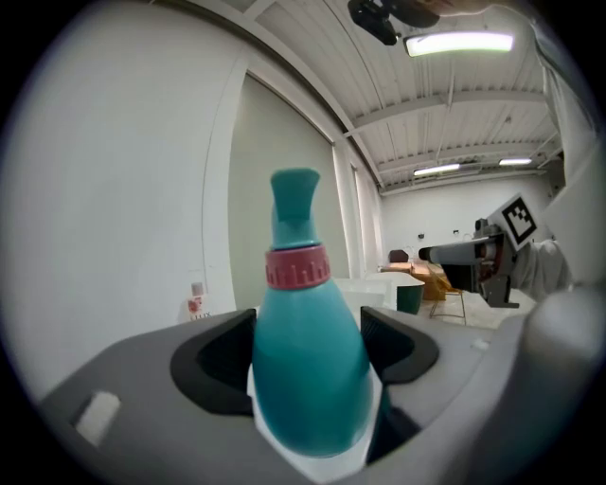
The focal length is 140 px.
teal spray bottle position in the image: (305, 359)
